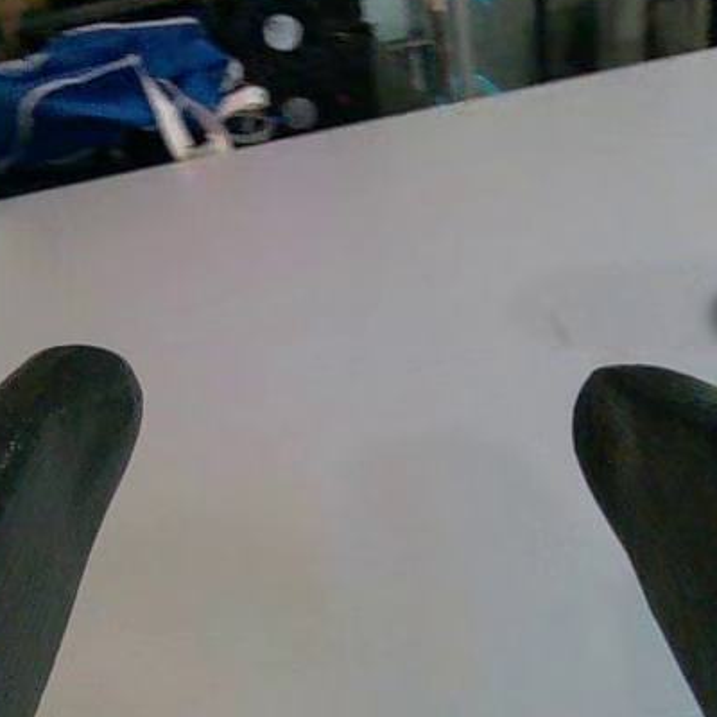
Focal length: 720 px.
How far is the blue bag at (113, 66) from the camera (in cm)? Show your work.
Actual span ≈ 14.3 cm
Opposite edges: (110, 23), (120, 143)
Span in pixels = √((120 - 110)² + (143 - 23)²) = 120 px
Depth = focal length · actual span / span in pixels = 720 · 14.3 / 120 = 85.8 cm
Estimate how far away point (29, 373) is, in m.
0.087
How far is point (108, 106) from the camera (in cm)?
79.8
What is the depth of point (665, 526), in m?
0.083
